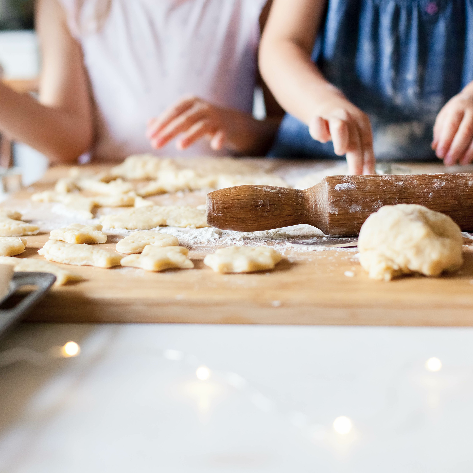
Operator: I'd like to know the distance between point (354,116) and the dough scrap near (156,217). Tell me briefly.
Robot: Around 9.2 inches, point to point.
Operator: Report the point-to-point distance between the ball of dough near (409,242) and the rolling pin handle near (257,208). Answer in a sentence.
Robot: It comes to 5.3 inches.
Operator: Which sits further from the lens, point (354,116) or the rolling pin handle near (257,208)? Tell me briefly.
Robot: Point (354,116), I'd say.
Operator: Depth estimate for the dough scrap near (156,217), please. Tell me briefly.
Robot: Depth: 26.1 inches.
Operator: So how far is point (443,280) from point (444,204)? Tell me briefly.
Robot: 3.8 inches
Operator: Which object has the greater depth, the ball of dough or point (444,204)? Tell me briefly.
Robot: Point (444,204).
